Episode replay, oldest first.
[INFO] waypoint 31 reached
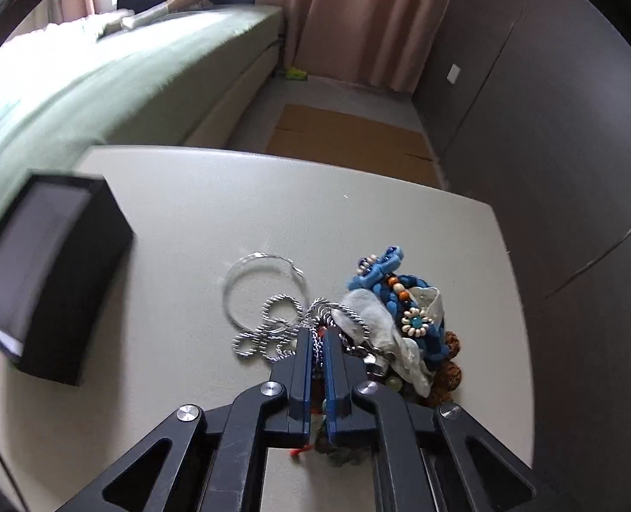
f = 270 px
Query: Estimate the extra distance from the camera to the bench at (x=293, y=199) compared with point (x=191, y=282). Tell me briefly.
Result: About 48 mm.
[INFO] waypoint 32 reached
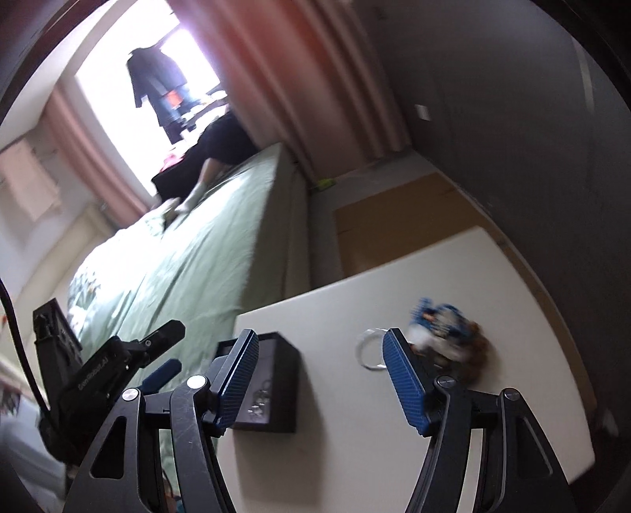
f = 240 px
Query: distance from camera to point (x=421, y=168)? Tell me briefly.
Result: 1303 mm or so.
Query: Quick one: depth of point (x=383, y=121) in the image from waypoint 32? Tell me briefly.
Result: The depth is 1320 mm.
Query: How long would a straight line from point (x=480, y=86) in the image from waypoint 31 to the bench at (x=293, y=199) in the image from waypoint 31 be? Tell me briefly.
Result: 967 mm
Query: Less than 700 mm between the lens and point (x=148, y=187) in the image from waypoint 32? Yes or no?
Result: no
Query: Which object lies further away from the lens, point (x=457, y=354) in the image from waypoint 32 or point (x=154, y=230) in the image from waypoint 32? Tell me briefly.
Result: It would be point (x=154, y=230) in the image from waypoint 32.
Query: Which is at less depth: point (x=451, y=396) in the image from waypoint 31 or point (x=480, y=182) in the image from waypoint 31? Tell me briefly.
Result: Point (x=451, y=396) in the image from waypoint 31 is in front.
